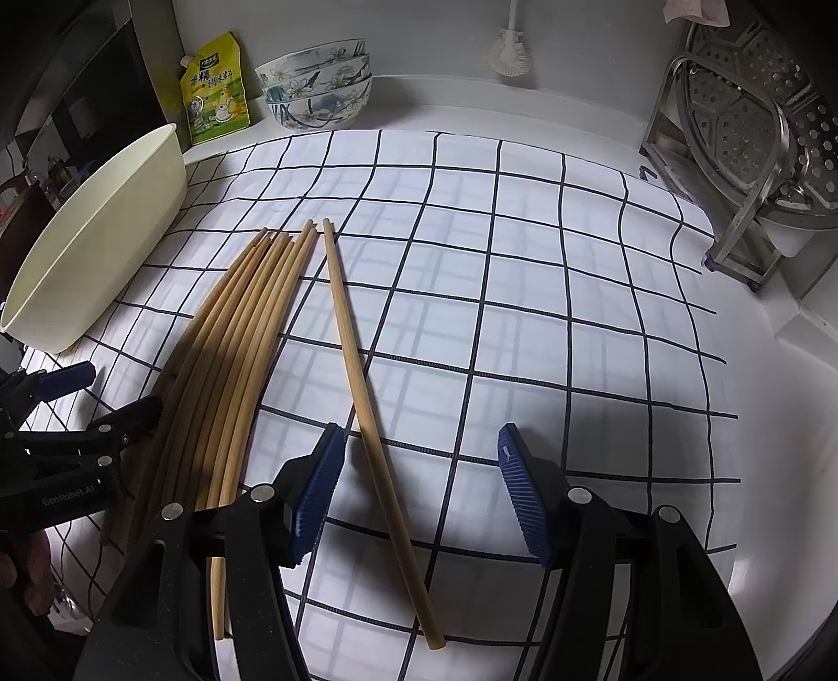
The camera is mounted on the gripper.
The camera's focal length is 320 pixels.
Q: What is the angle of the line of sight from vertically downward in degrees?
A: 30°
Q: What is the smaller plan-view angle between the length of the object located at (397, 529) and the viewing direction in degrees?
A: 13°
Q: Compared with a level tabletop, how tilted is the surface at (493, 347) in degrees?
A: 0°
